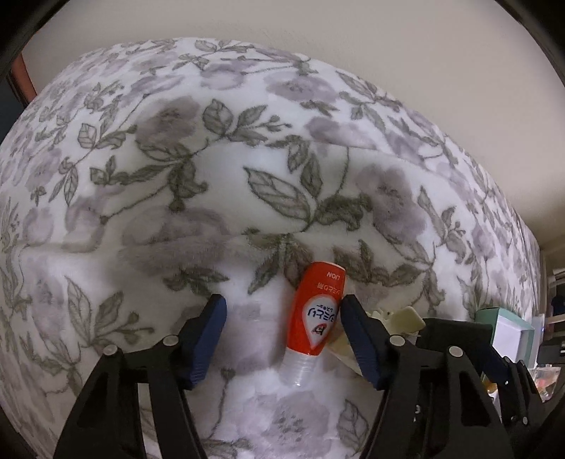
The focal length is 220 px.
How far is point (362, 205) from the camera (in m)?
0.15
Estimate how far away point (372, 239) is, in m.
0.15
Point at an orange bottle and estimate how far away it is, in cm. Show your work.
Position in the image: (318, 295)
Endpoints: (290, 318), (331, 329)
Span in pixels = √((331 - 290)² + (329 - 318)²) = 42 px
Real span ≈ 2.3 cm
Distance from the camera = focal length × real span / span in pixels = 220 × 2.3 / 42 = 12.0 cm
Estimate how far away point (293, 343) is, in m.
0.11
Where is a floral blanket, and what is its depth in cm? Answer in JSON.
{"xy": [169, 172], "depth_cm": 13.5}
